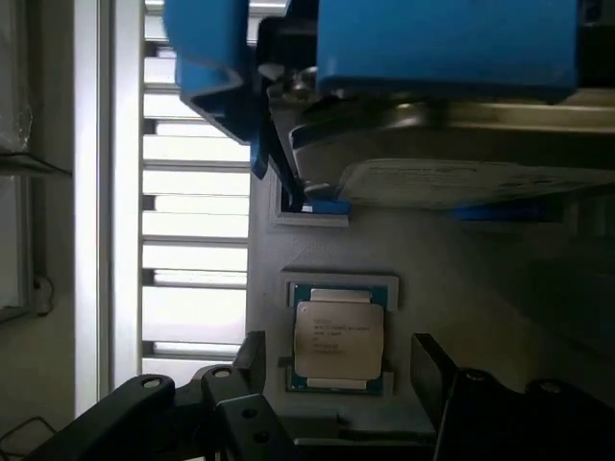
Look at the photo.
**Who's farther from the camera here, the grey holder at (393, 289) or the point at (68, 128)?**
The point at (68, 128)

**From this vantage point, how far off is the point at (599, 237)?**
Around 187 millimeters

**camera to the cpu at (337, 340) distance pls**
Around 182 millimeters

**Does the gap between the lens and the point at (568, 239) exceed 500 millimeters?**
Nope

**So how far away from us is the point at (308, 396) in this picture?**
Around 191 millimeters

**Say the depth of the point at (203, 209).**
Around 203 millimeters

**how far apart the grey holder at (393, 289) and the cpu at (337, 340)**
Around 36 millimeters

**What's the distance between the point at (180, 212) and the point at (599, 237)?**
Around 215 millimeters

